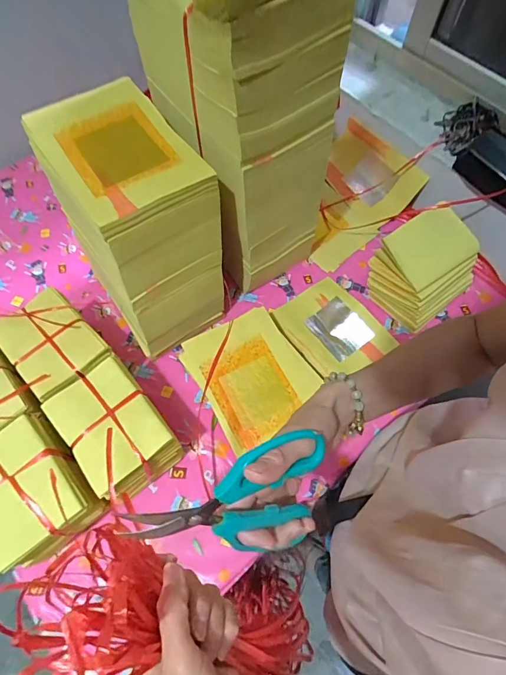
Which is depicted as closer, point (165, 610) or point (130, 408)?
point (165, 610)

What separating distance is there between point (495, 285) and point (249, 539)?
701mm

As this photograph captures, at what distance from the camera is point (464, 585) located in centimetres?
22.5

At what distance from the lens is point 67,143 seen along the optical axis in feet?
1.699

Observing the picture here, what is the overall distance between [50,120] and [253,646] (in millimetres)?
627

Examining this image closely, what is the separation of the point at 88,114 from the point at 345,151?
0.599m

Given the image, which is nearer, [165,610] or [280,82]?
[165,610]

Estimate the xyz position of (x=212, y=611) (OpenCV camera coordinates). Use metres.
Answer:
(-0.029, 0.197, 0.282)

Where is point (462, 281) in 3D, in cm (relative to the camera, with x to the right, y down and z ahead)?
(38.1, -10.1, 71.6)

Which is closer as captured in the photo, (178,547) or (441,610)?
(441,610)

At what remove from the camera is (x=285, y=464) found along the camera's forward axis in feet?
0.872

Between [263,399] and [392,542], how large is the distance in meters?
0.336

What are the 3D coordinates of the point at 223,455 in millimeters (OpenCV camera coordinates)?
(-49, 196, 652)

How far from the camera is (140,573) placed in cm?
27.7

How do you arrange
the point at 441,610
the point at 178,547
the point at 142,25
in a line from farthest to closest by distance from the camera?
the point at 178,547
the point at 142,25
the point at 441,610

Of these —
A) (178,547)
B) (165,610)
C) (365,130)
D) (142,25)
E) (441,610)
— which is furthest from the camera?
(365,130)

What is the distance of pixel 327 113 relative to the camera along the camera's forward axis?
522 mm

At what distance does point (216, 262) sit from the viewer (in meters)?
0.617

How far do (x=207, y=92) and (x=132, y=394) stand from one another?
1.325 ft

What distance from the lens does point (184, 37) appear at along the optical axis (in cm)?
44.6

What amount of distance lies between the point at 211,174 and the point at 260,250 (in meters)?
0.201

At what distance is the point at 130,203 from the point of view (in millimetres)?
468

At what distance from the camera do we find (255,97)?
50.3 centimetres
